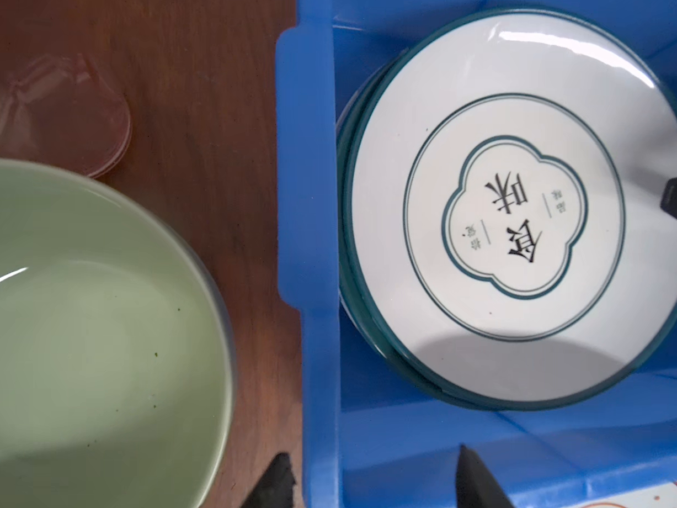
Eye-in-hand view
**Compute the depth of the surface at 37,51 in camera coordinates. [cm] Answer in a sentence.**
The surface at 37,51 appears at a camera distance of 20.8 centimeters.

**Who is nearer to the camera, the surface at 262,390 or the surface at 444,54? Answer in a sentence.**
In this photo, of the surface at 262,390 and the surface at 444,54, the one closer to the camera is the surface at 444,54.

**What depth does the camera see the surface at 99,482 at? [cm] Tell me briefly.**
The surface at 99,482 is at a depth of 20.0 centimeters.

